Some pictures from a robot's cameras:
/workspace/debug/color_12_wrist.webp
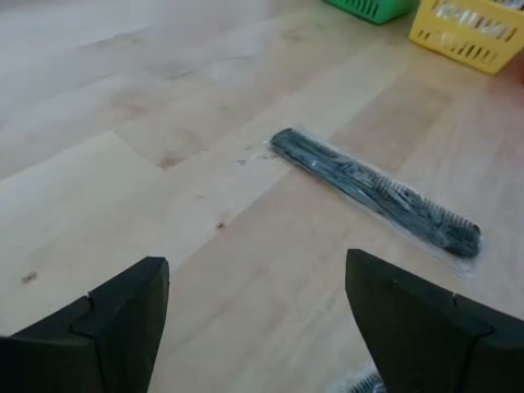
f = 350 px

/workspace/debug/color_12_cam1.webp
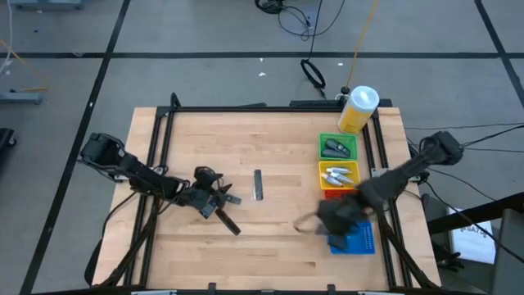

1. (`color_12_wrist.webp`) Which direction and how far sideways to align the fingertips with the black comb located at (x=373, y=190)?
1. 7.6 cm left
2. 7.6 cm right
2. 7.6 cm right
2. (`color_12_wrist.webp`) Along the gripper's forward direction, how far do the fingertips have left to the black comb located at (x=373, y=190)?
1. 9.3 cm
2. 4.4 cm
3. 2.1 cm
1. 9.3 cm
